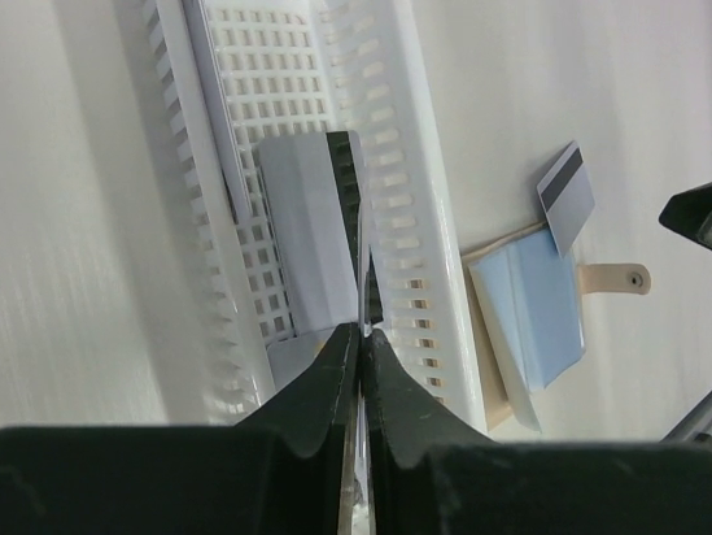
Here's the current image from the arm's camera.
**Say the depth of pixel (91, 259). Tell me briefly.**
Approximately 168 millimeters.

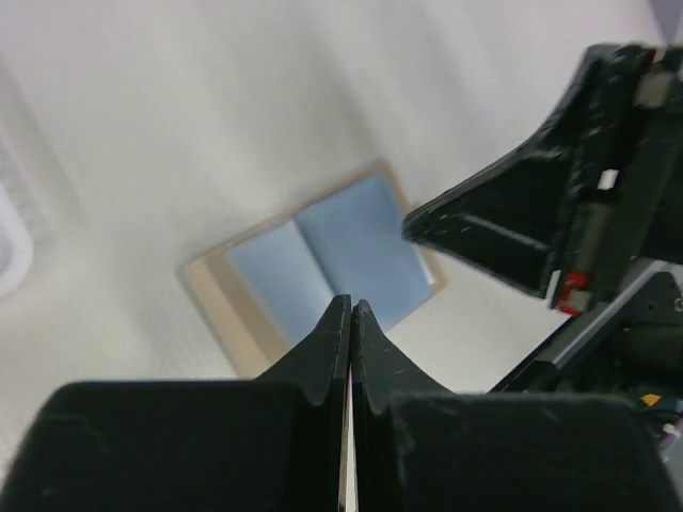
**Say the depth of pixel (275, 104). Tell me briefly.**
Approximately 272 millimeters.

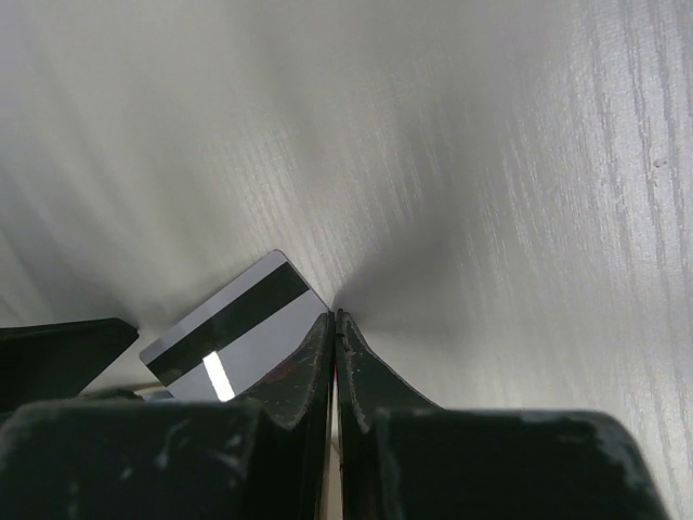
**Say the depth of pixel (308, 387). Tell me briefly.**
Approximately 83 millimeters.

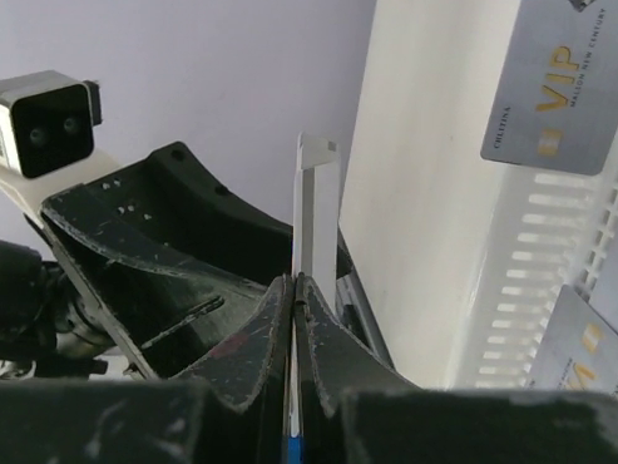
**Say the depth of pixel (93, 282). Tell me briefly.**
Approximately 212 millimeters.

